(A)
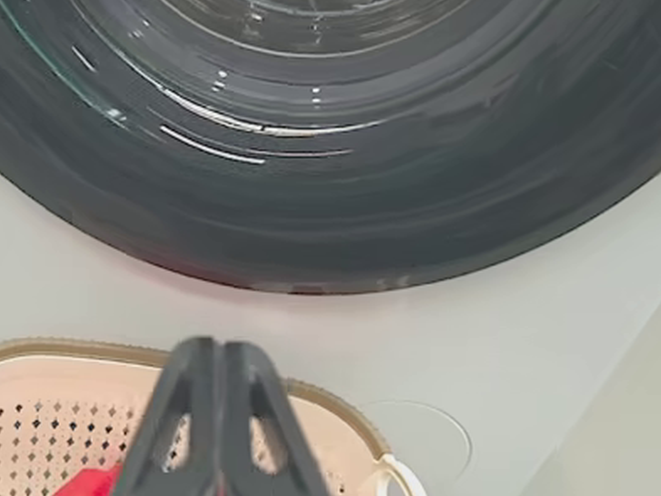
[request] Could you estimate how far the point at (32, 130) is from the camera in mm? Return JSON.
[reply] {"estimate_mm": 433}
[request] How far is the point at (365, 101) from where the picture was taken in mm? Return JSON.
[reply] {"estimate_mm": 452}
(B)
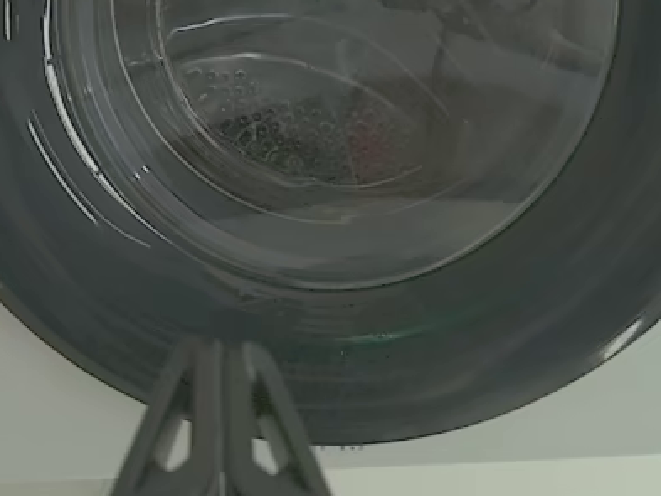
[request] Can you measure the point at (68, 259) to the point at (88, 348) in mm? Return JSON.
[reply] {"estimate_mm": 53}
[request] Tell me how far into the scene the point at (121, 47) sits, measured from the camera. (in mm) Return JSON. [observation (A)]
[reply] {"estimate_mm": 432}
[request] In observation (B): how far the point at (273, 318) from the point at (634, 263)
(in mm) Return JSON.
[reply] {"estimate_mm": 189}
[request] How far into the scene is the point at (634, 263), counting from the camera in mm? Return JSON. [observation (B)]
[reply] {"estimate_mm": 398}
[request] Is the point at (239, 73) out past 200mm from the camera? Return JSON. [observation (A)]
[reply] {"estimate": true}
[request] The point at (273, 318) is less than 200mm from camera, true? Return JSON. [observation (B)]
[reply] {"estimate": false}
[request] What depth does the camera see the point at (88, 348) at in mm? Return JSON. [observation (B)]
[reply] {"estimate_mm": 463}
